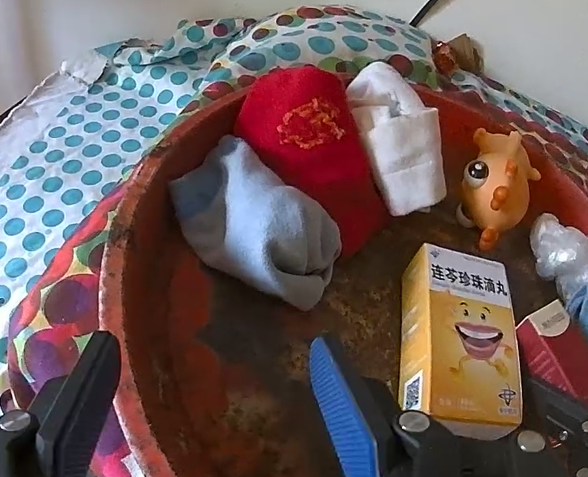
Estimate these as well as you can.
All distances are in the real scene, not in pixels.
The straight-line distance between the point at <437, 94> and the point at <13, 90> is 0.92m.
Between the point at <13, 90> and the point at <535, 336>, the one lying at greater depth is the point at <13, 90>.
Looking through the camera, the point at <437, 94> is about 0.29m away.
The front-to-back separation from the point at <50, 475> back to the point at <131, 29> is 0.51m.
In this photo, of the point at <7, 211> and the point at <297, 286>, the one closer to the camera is the point at <297, 286>.
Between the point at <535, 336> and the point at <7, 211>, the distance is 0.47m.
